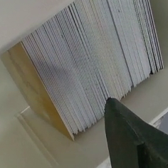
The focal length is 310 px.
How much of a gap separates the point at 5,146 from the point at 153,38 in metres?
0.124

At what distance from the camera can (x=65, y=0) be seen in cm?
12.7

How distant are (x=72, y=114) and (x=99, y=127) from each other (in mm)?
22

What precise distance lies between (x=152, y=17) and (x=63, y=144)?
97mm

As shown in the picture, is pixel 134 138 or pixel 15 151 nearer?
pixel 134 138

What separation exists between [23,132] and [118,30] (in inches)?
3.86

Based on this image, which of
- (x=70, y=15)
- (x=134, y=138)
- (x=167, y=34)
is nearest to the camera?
(x=134, y=138)

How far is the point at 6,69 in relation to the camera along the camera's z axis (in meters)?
0.208

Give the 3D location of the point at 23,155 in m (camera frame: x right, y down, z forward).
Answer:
(-0.040, 0.047, 0.206)

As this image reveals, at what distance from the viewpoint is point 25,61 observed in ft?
0.550

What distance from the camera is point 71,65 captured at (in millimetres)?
173

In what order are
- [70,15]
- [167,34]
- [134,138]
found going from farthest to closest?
1. [167,34]
2. [70,15]
3. [134,138]

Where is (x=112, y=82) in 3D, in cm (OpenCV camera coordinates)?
(1.7, -0.1, 19.4)

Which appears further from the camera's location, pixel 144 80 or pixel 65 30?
pixel 144 80

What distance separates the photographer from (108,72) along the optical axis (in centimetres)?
19.0

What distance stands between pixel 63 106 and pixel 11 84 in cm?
5.2

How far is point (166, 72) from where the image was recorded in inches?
8.22

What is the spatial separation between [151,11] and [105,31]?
0.034 m

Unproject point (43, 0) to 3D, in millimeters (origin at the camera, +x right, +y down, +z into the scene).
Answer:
(-19, -38, 136)

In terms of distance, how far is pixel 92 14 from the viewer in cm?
16.6

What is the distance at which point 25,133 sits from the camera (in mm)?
218

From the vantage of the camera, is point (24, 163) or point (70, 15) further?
point (24, 163)
